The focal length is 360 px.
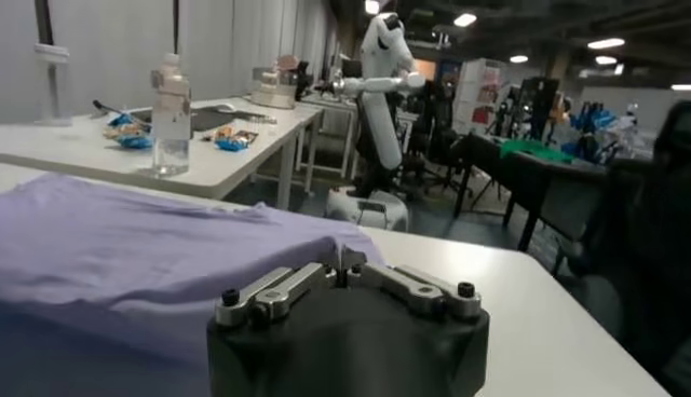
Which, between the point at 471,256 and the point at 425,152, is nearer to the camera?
the point at 471,256

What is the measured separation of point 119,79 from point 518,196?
2631 mm

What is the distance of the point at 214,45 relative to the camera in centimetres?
353.2

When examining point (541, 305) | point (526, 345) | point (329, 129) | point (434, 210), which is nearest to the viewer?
point (526, 345)

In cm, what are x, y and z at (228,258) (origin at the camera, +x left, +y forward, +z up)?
(15.2, 45.0, -7.0)

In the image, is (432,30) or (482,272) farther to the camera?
(432,30)

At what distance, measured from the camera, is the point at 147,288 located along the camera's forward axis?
1.178 feet

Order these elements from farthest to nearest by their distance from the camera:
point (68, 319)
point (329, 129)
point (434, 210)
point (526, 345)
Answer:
point (329, 129) → point (434, 210) → point (526, 345) → point (68, 319)

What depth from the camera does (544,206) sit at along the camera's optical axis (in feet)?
6.75

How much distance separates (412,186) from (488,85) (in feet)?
7.06

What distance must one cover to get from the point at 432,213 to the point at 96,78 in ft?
8.70

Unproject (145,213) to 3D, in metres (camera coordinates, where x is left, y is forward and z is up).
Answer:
(0.304, 0.530, -0.016)

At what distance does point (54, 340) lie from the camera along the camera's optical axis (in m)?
0.29

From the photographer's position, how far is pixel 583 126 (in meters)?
5.53

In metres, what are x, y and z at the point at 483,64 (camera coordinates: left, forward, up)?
(-1.800, 4.790, 1.860)

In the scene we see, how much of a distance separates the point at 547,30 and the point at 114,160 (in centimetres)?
779.7

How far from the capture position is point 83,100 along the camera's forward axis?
2018 millimetres

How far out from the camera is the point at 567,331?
1.381 ft

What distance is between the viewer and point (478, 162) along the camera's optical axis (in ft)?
9.05

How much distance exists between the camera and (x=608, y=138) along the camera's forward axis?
21.628ft

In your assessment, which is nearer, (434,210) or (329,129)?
(434,210)

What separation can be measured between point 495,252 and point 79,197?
0.67m

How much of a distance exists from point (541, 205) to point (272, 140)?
5.174ft
